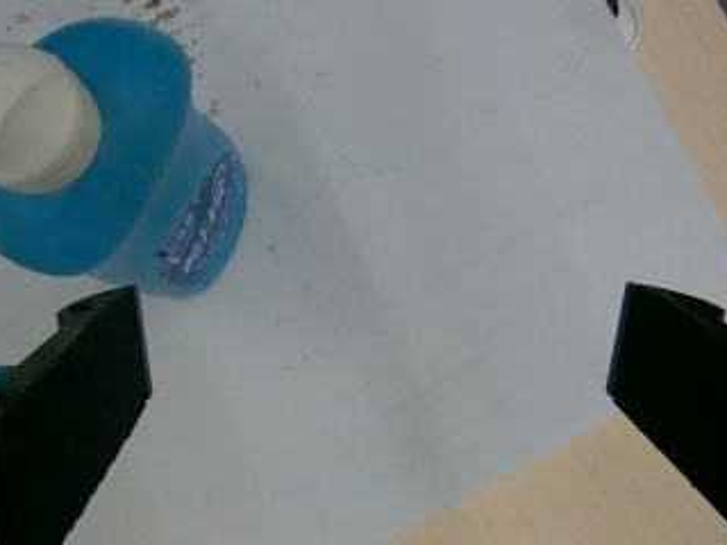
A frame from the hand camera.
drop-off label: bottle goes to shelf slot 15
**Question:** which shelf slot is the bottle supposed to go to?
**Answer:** slot 15

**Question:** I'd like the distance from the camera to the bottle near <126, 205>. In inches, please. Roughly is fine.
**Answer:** About 5 in.

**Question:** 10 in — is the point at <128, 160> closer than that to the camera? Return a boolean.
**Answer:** True

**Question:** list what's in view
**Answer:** blue bottle with white cap, white sheet, wood-look surface, black gripper fingers

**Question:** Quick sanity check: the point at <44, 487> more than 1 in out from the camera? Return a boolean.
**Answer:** True

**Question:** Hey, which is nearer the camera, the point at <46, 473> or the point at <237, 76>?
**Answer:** The point at <46, 473>.

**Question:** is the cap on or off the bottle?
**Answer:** The cap is on the bottle.

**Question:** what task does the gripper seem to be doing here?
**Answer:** possibly reaching for the bottle, unclear

